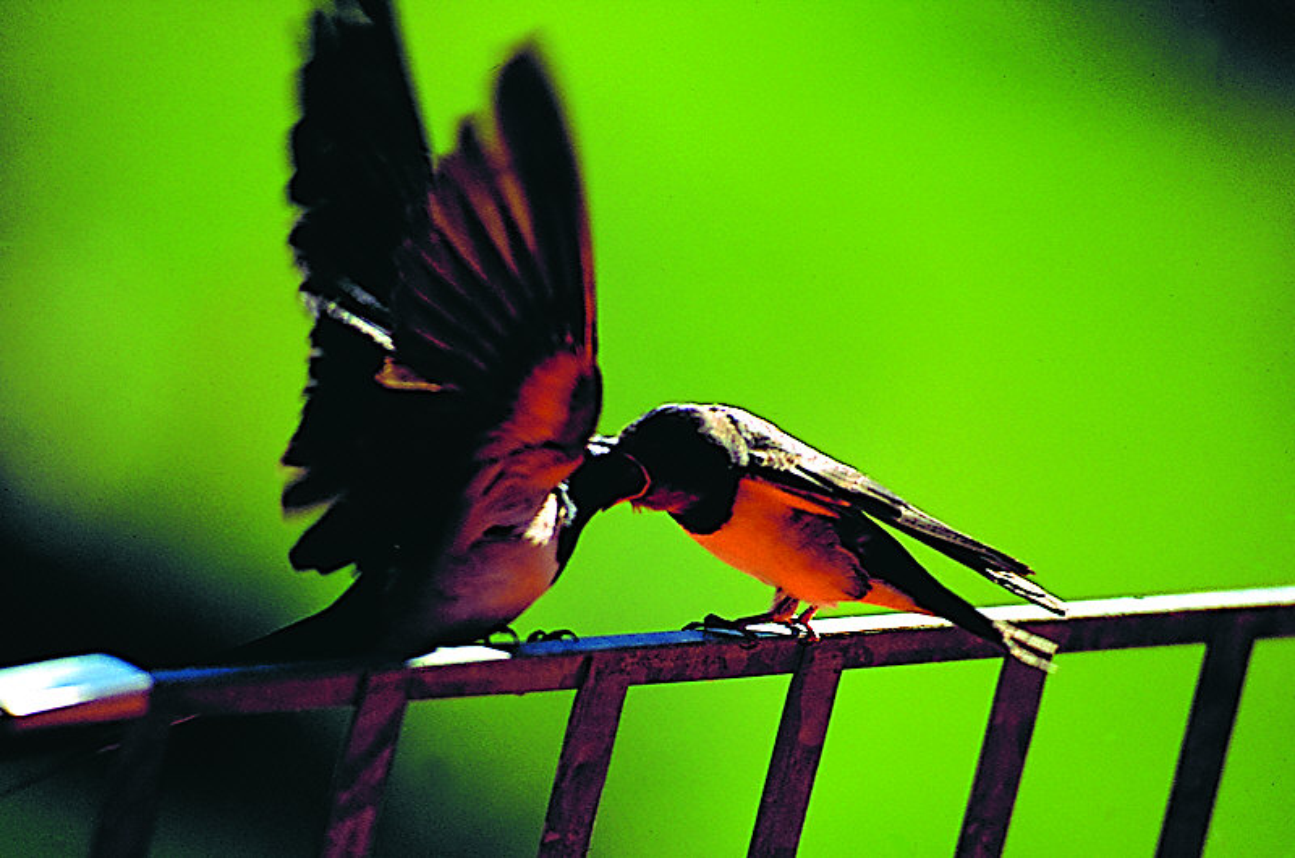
Determine the physical width of the swallow located at (805, 522). Report lengths in inches.
2.0 in

Looking at this photo, what's the depth of the swallow located at (805, 522) in inches?
22.7 in

